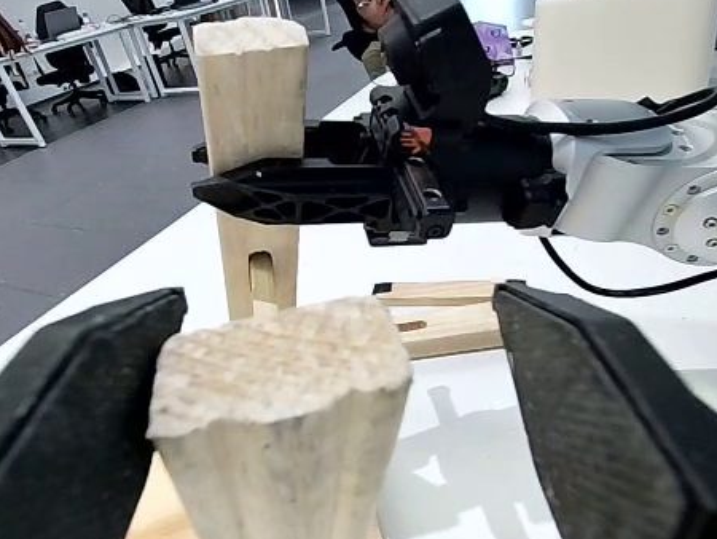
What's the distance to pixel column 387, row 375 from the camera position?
8.3 cm

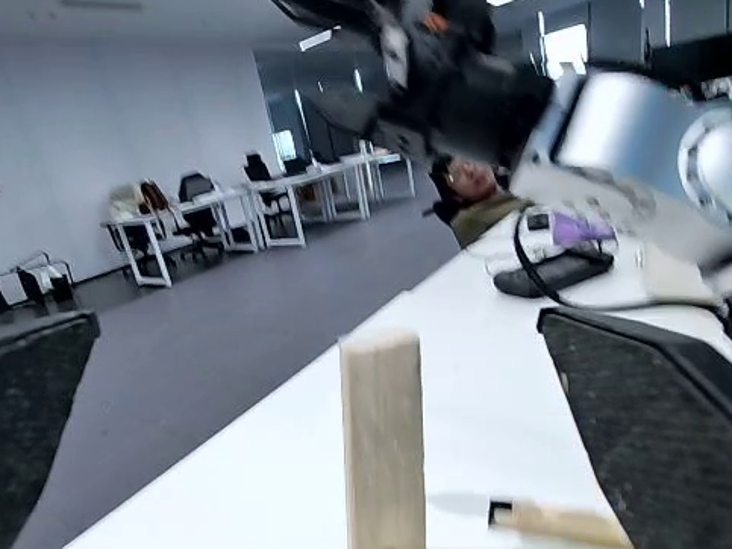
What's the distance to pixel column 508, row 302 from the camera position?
72.7 cm

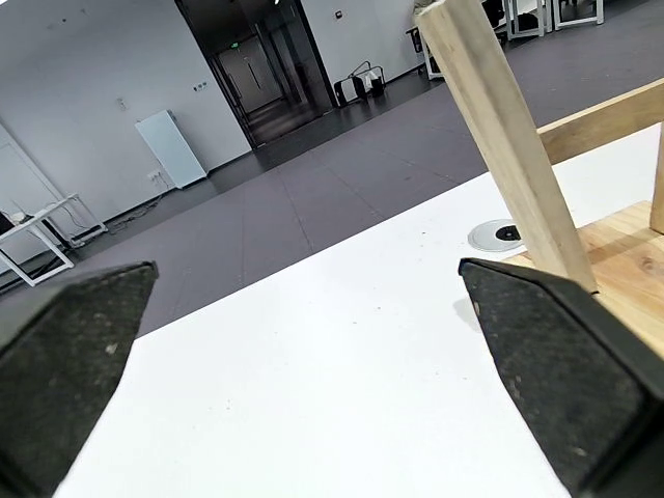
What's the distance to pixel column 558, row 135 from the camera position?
19.8 cm

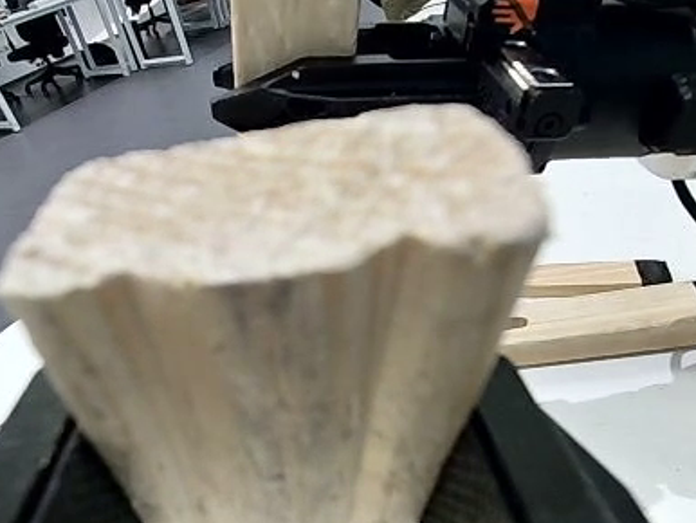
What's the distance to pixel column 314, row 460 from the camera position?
6.2 cm

